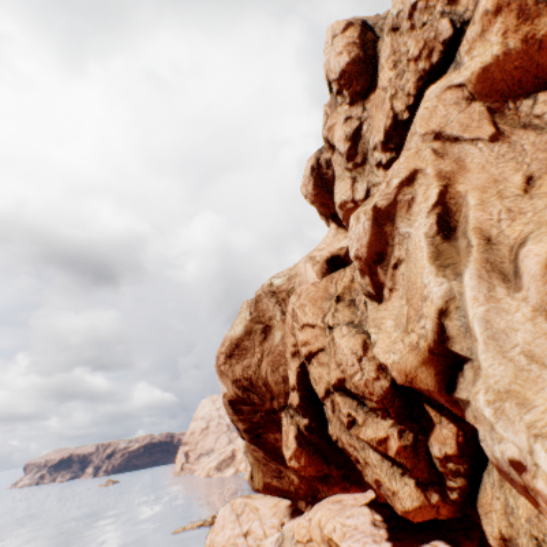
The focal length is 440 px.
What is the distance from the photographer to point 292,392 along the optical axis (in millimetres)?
16075

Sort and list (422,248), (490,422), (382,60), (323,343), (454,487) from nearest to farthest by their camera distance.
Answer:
(490,422) → (422,248) → (454,487) → (323,343) → (382,60)

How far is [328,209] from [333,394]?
13.2 m

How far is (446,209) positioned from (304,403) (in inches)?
353

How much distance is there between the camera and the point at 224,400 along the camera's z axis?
99.9ft

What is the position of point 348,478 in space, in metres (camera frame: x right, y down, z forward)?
(2.92, 7.88, 16.35)

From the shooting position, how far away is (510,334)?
703 centimetres

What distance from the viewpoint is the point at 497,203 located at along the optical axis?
9608 millimetres

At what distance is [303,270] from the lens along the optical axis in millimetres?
25267

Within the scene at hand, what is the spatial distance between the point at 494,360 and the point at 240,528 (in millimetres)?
37812

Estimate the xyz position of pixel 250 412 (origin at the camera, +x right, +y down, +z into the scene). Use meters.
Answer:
(-1.46, 9.29, 28.83)

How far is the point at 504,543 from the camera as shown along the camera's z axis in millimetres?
10013

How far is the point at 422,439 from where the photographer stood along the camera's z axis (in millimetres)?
11632

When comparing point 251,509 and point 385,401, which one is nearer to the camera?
point 385,401

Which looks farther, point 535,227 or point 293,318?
point 293,318

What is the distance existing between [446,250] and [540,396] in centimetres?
433

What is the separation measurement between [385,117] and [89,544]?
91.8 metres

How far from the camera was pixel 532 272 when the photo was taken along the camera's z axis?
24.5 feet

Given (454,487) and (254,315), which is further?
(254,315)

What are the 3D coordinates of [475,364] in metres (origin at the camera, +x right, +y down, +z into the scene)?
(3.50, 1.59, 7.28)

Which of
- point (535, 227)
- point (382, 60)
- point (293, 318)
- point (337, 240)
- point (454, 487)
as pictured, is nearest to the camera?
point (535, 227)

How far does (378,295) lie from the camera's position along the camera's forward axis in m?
11.9

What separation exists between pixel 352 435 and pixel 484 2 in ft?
45.6
